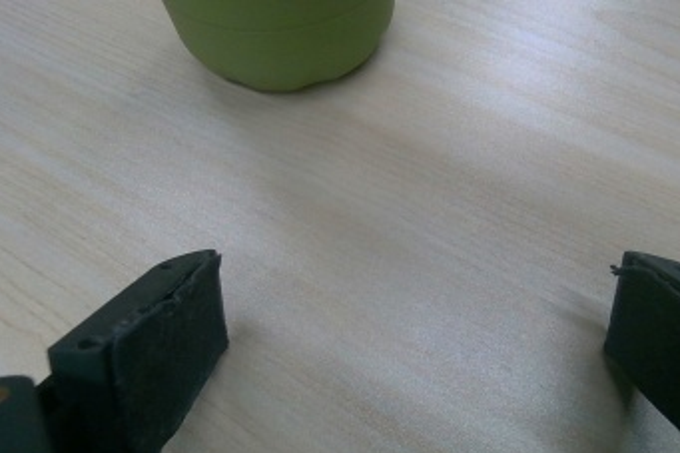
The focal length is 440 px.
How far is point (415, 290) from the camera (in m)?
0.108
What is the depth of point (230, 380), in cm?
9.8
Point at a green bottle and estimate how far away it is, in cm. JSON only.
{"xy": [282, 44], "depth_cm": 11.7}
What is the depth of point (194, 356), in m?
0.075
